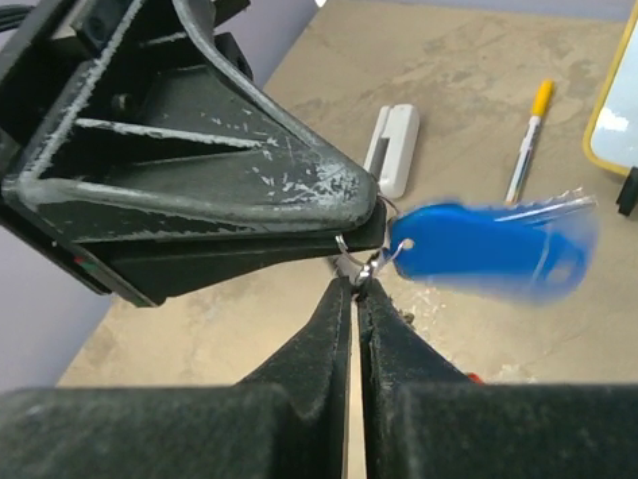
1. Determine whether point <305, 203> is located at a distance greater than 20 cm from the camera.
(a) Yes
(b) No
b
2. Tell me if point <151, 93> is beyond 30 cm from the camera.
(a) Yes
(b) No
b
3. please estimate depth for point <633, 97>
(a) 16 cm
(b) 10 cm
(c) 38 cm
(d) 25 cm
c
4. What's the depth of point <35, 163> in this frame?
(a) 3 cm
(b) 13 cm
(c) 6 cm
b
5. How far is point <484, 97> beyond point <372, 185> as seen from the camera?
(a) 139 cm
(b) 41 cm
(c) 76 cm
b
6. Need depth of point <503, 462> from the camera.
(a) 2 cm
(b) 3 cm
b
